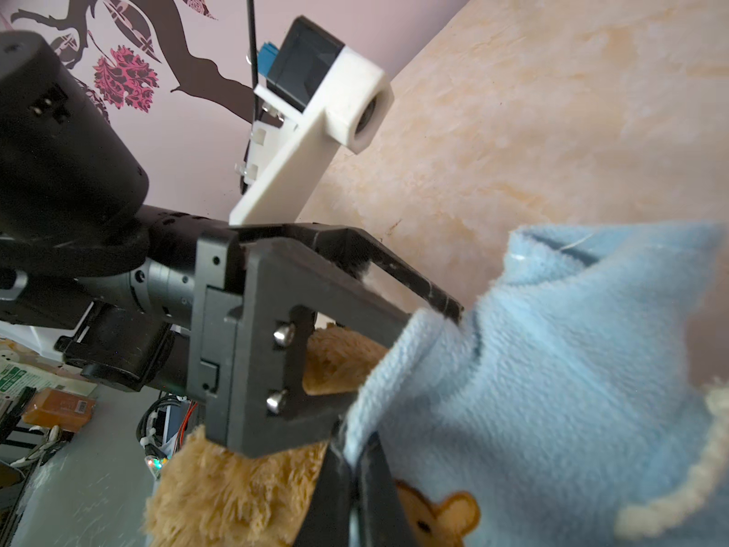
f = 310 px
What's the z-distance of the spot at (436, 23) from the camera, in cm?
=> 56.3 cm
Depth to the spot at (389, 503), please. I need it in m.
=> 0.064 m
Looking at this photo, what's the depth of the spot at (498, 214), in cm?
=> 26.7 cm
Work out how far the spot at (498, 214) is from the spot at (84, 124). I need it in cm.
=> 27.1 cm
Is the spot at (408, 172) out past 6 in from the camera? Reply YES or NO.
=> YES
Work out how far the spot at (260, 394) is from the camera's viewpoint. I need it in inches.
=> 3.8 in
